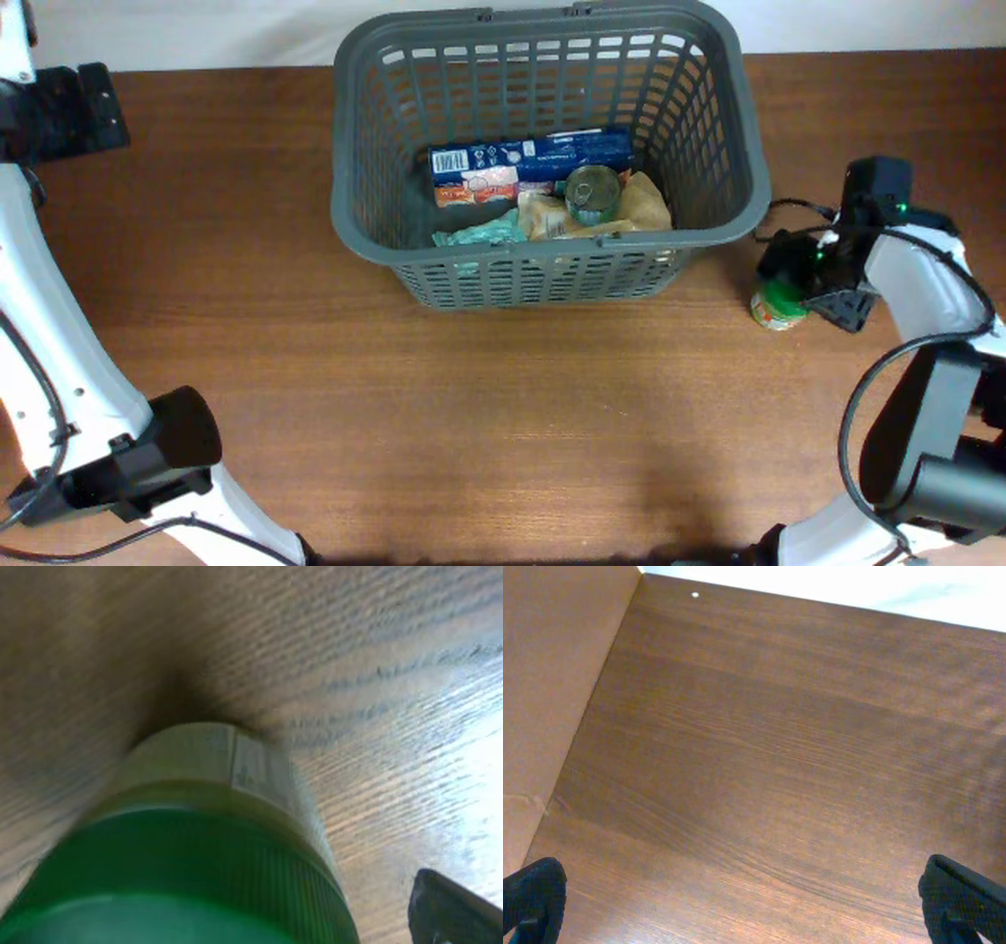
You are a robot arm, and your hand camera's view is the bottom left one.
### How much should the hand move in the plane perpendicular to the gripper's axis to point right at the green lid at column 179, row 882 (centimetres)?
left by 0.3, then up by 3.0

